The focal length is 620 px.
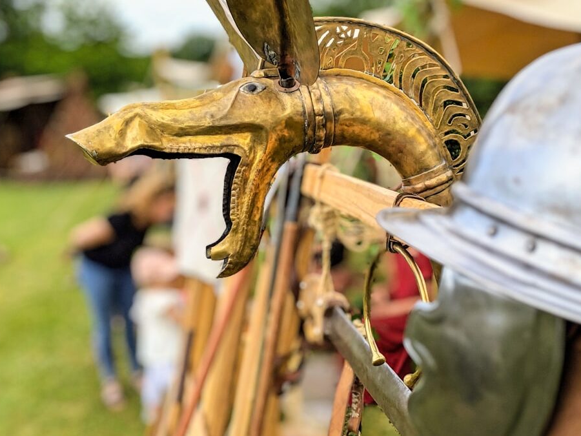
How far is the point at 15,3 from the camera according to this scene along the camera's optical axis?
107 feet

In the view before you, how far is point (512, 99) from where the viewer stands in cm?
56

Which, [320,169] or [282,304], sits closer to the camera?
[320,169]

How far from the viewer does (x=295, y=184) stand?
1571 millimetres

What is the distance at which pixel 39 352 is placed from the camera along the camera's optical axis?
4.60 meters

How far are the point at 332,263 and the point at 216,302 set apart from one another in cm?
66

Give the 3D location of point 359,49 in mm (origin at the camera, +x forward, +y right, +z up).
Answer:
(874, 99, 240)

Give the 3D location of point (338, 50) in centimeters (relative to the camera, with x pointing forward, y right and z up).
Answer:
(86, 7, 24)

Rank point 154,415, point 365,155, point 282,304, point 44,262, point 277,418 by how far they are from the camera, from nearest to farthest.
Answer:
point 282,304 < point 277,418 < point 365,155 < point 154,415 < point 44,262

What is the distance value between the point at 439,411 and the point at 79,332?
490cm

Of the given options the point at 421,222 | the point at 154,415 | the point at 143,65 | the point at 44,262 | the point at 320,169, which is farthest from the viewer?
the point at 143,65

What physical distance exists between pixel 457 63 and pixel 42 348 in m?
3.58

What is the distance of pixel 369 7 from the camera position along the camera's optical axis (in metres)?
21.6

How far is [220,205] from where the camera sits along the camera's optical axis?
1.97 meters

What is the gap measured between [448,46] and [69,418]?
3.04 m

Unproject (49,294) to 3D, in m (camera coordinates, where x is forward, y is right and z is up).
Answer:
(6.11, -2.37, -0.75)

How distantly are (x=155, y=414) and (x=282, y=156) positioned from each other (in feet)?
7.87

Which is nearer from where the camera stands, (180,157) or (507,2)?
(180,157)

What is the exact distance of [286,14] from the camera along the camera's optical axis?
684mm

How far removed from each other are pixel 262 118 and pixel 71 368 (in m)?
4.08

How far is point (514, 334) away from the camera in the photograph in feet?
1.63

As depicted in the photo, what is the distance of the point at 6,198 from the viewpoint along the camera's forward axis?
43.0 ft

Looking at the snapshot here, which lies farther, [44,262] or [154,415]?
[44,262]
